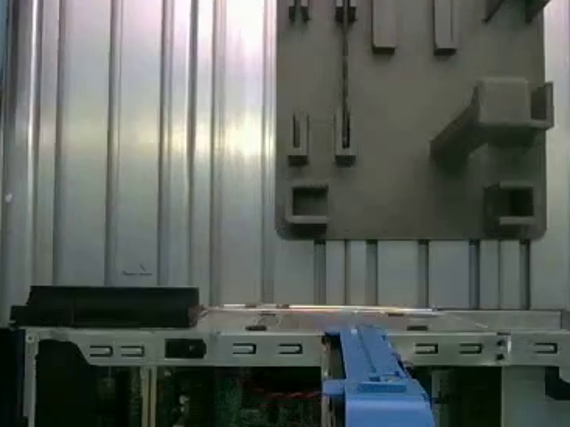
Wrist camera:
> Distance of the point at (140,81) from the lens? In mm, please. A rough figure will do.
about 491 mm
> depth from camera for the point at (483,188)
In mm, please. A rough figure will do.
about 462 mm
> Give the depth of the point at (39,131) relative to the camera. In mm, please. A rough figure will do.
about 491 mm
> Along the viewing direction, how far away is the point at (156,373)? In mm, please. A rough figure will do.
about 445 mm
